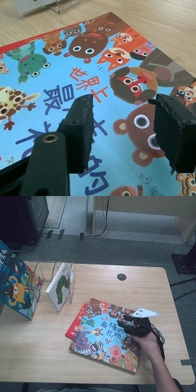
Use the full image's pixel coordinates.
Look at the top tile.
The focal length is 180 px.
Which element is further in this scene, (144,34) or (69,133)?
(144,34)

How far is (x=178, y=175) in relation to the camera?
105 millimetres

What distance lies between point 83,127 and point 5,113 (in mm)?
115

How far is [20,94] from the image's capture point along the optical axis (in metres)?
0.168

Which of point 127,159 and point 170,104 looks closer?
point 170,104

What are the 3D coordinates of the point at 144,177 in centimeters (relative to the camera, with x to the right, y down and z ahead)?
(2.9, 4.9, 10.8)

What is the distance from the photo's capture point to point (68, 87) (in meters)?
0.164

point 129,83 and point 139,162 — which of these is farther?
point 129,83

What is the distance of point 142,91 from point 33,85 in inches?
4.02

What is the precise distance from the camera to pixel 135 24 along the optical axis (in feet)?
0.814

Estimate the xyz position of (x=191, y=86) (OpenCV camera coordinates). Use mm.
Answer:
(78, -9, 143)

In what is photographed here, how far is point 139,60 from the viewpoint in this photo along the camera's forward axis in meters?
0.172

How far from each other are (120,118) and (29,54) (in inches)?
5.14

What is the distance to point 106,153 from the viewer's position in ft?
0.398

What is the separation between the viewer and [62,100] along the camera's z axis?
15.6 cm

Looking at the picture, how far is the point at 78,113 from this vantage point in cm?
7.6

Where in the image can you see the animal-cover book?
(60,82)

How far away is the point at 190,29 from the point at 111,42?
0.113 m
